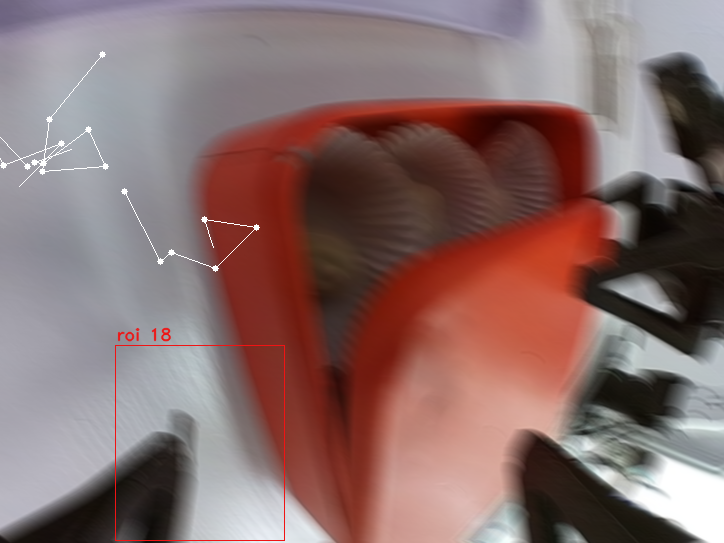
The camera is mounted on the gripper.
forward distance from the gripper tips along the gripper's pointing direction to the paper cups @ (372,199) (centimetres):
7.0
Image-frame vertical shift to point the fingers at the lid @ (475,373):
up
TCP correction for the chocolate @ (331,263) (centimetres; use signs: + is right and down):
[-0.7, -3.0]
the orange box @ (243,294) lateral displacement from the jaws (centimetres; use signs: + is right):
-3.1
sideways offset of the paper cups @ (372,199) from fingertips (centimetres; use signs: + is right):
0.8
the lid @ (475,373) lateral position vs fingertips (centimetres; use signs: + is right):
3.8
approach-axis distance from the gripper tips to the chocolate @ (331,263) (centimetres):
6.3
